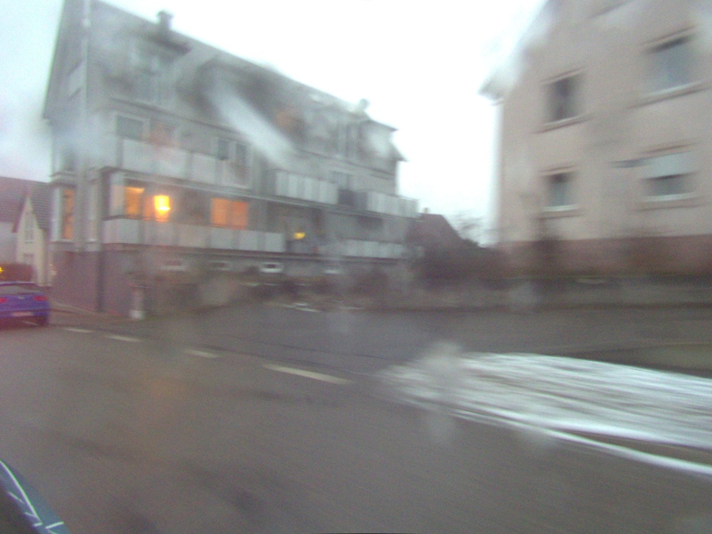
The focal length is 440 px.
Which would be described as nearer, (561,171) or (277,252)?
(561,171)

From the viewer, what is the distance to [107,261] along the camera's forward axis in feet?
57.8

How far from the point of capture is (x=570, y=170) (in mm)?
12424

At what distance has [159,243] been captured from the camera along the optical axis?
17381 mm

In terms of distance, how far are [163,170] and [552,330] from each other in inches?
644

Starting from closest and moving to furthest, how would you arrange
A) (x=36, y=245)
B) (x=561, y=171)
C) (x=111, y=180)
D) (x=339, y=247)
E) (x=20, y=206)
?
1. (x=561, y=171)
2. (x=111, y=180)
3. (x=339, y=247)
4. (x=36, y=245)
5. (x=20, y=206)

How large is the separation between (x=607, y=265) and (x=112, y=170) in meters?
17.3

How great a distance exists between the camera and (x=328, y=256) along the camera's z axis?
23.5 metres

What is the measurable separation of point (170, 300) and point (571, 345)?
12.5 m

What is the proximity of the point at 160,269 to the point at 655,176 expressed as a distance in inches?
604

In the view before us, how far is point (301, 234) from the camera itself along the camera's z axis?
25357mm

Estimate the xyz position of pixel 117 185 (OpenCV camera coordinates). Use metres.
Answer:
(-9.76, -3.24, 18.48)

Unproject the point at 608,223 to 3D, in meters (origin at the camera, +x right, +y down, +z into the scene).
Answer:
(6.67, -1.11, 11.48)

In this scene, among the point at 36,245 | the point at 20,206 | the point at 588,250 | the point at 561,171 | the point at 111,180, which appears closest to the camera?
the point at 588,250

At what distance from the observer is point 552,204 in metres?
13.2

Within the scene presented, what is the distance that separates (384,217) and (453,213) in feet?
44.1

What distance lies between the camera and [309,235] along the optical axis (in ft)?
83.2

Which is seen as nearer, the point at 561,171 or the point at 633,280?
the point at 633,280

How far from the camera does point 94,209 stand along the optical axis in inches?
738

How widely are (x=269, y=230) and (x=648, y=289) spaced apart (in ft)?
58.8

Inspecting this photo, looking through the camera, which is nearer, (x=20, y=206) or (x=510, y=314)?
(x=510, y=314)

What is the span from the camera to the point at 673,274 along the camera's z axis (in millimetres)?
9301

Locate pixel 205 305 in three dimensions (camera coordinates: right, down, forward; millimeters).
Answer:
(-5205, 1296, 15598)
